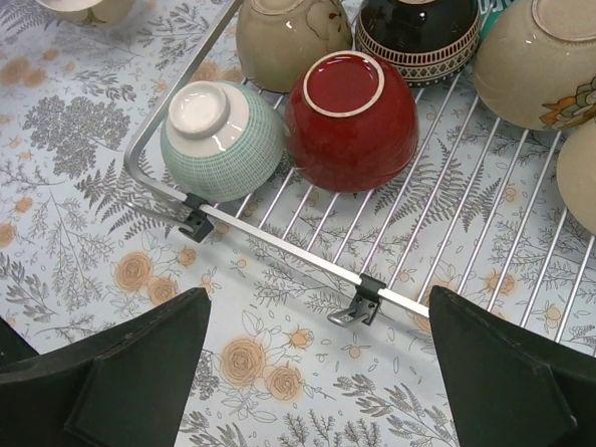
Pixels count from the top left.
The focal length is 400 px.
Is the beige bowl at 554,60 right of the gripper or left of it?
To grasp the beige bowl at 554,60, the jaws have to slide right.
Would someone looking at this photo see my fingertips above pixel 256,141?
No.
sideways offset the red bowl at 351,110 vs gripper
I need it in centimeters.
Centering the tool tip on the red bowl at 351,110 calls for a sideways translation of 2.2 cm right.
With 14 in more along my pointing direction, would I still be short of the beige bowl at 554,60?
No
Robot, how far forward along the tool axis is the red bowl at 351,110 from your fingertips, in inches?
Along the tool axis, the red bowl at 351,110 sits beyond the tool tip by 6.6 in.
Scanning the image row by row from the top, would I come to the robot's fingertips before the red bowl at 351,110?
No.
